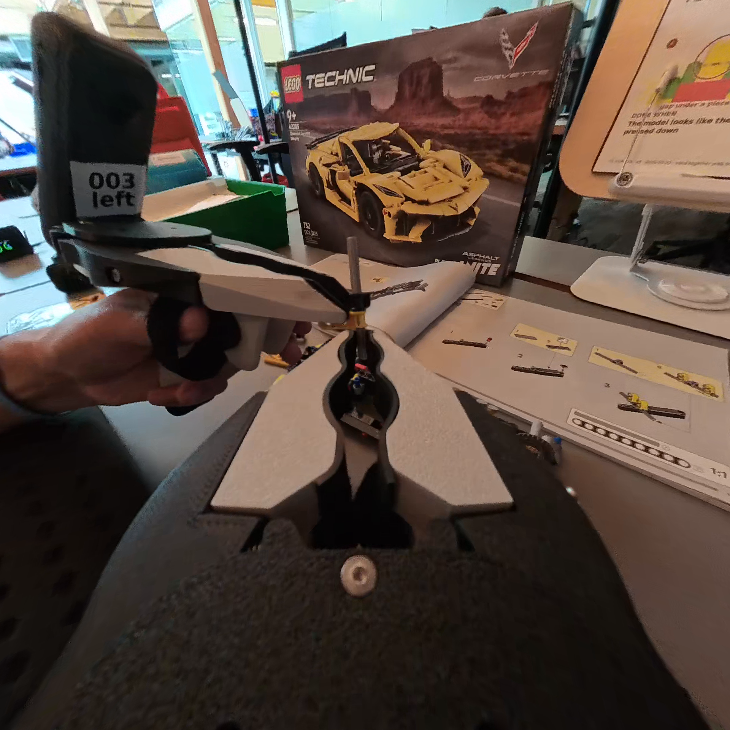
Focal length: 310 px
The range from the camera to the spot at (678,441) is 22.7 centimetres.
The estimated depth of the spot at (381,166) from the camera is 43.1 centimetres.
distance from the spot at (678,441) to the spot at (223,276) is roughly 32.2 centimetres
